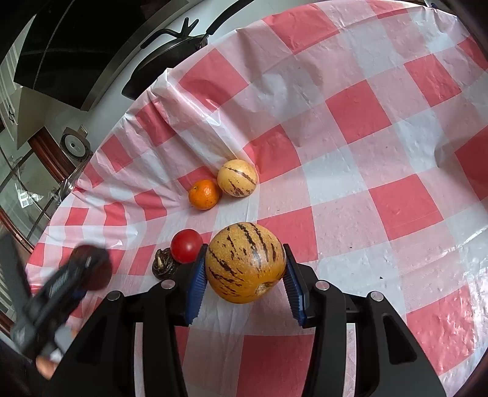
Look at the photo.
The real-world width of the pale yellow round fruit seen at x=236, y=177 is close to 4.6cm.
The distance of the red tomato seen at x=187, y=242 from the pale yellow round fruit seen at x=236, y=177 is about 8.8cm.
